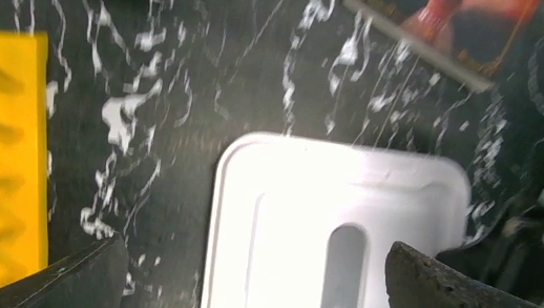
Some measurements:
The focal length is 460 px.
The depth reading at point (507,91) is 41 cm.
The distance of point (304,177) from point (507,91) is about 20 cm.
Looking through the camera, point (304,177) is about 36 cm away.
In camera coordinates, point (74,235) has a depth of 32 cm.
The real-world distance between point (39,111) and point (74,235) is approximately 9 cm.
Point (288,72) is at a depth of 37 cm.
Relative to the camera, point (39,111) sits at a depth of 31 cm.
